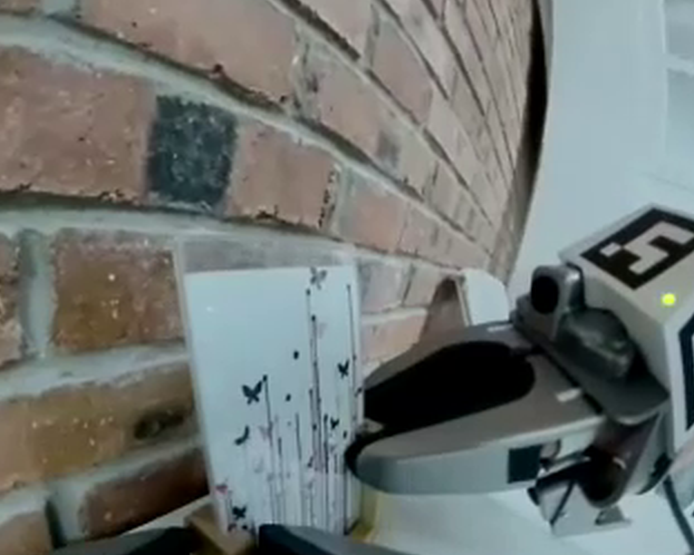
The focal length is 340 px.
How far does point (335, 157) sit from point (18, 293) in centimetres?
18.8

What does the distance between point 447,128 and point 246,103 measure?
0.300 m

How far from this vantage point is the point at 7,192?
70mm

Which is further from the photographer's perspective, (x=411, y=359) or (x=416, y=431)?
(x=411, y=359)

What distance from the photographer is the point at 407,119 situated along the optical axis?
11.69 inches

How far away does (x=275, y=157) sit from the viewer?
0.563 feet

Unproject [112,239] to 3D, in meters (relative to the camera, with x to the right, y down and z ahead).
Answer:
(-0.082, -0.018, 0.104)

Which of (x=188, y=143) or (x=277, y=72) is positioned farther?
(x=277, y=72)

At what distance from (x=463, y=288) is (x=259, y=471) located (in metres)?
0.450

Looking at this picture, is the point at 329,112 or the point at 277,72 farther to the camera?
the point at 329,112

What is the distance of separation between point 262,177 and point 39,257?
10.9 cm

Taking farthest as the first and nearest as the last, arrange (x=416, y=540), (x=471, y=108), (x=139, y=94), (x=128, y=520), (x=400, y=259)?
1. (x=471, y=108)
2. (x=400, y=259)
3. (x=416, y=540)
4. (x=128, y=520)
5. (x=139, y=94)

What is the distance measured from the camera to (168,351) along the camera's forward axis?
0.135 metres

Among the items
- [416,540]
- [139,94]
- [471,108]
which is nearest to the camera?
[139,94]

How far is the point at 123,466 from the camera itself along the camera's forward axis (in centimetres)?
12.0

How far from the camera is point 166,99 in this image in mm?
114

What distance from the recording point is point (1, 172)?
6.7 centimetres

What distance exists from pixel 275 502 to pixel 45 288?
111mm

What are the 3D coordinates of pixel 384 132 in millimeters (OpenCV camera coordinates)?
(32, -109, 267)

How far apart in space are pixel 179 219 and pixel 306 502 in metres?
0.125

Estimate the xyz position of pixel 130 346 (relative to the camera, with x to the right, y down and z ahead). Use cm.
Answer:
(-8.8, 2.5, 11.7)

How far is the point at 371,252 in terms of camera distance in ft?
0.968

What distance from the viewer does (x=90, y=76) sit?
8.7cm
